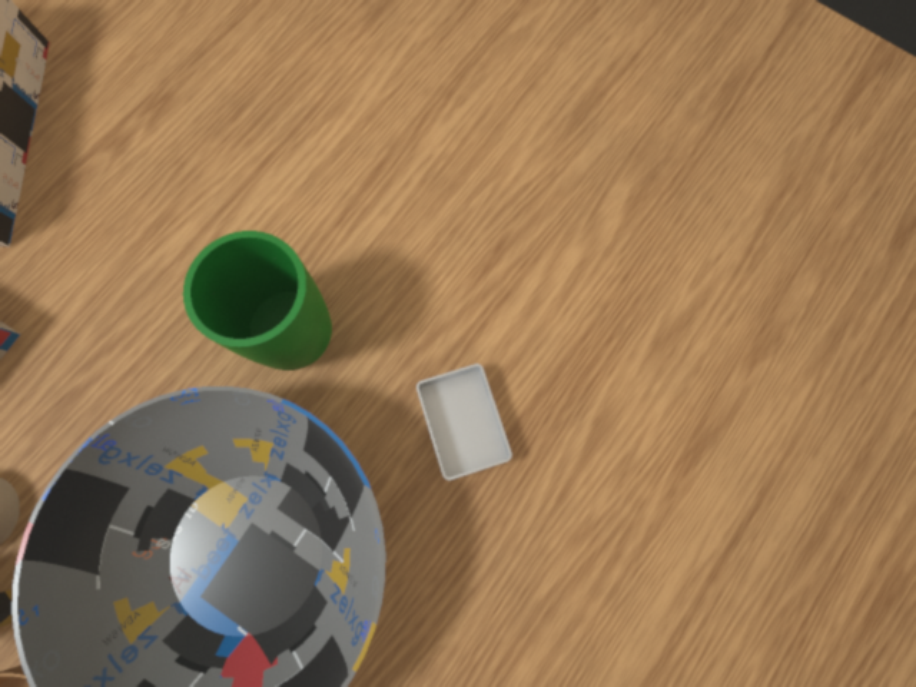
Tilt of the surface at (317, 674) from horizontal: 57 deg
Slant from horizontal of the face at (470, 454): 0 deg
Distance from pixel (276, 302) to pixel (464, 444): 6.9 inches
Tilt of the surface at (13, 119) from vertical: 0 deg
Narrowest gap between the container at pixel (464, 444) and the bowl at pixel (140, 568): 2.4 inches
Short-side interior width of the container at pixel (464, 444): 1.8 inches
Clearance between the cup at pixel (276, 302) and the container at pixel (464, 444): 2.9 inches
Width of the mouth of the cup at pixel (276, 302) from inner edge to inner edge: 2.5 inches
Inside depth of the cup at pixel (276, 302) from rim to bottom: 3.5 inches
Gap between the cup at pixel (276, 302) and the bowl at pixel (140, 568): 0.8 inches
